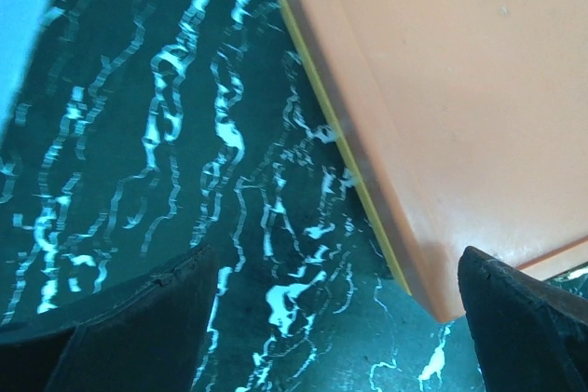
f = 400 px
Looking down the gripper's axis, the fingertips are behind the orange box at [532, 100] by 6.5 cm.
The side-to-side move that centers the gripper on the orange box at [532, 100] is 8.4 cm right.
